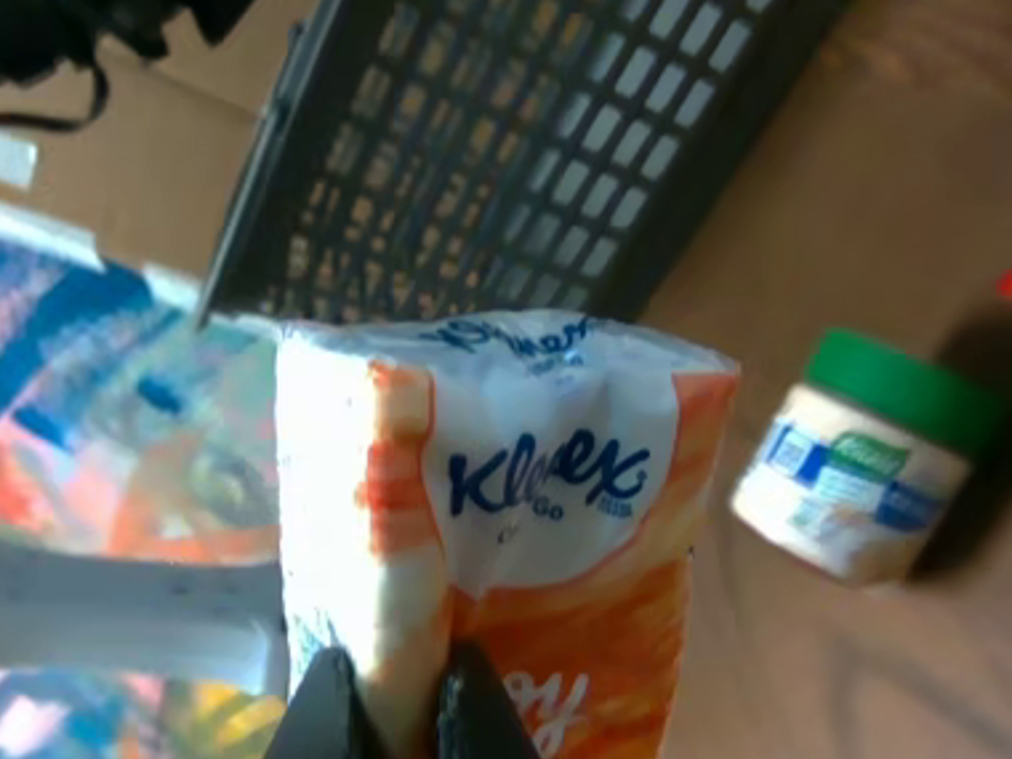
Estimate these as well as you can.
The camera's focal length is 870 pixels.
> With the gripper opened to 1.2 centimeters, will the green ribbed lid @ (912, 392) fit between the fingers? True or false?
False
